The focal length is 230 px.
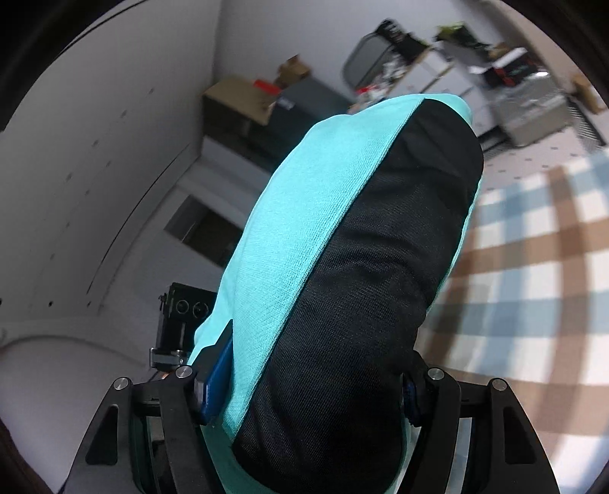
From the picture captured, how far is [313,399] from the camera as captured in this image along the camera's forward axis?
0.07 meters

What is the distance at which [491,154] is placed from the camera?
95.8cm

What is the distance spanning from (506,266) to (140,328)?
10.652ft

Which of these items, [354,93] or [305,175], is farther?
[354,93]

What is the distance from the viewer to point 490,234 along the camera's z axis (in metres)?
0.36

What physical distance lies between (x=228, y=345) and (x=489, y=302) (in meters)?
0.39

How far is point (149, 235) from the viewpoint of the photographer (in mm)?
2457

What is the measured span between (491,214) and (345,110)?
1.63 metres

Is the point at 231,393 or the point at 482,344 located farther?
the point at 482,344

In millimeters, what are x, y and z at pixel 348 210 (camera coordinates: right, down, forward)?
(14, -19, 86)

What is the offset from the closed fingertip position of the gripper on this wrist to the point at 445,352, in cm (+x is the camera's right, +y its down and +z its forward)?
(22.2, 11.5, 19.5)

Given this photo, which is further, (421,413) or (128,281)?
(128,281)

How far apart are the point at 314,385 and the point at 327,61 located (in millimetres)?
2167

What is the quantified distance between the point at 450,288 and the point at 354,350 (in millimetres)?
412

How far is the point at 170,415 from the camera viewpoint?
5.1 cm

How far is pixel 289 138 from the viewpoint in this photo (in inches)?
74.29

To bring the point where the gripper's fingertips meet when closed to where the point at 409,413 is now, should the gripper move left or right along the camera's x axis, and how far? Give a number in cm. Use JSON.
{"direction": "right", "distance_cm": 3.4}

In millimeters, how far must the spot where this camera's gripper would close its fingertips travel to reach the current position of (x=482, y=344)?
305

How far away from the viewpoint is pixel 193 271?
8.573 feet

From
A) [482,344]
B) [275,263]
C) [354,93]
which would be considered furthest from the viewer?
[354,93]

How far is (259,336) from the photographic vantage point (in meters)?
0.08

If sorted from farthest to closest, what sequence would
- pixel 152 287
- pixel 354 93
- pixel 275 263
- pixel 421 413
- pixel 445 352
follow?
pixel 152 287 → pixel 354 93 → pixel 445 352 → pixel 275 263 → pixel 421 413

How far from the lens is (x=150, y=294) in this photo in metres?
2.37

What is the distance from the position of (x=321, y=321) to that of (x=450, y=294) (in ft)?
1.35

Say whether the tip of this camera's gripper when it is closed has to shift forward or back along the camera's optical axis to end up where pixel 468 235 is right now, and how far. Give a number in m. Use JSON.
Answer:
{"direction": "forward", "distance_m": 0.289}

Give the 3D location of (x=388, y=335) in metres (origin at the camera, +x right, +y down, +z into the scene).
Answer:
(0.027, 0.026, 0.077)

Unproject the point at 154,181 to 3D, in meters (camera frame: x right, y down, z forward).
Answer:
(-1.841, -0.947, 2.172)
